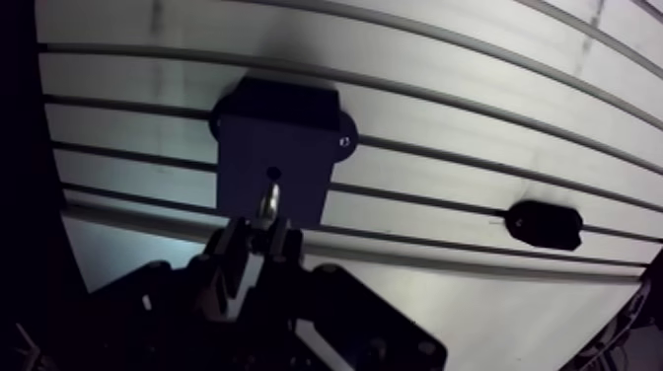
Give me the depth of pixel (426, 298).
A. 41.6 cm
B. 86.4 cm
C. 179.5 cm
A
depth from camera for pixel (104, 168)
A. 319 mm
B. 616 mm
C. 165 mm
A
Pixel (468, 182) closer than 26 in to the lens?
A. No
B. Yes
B
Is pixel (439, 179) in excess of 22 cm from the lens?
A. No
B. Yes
B
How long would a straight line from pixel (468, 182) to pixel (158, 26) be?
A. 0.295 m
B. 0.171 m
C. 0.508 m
A
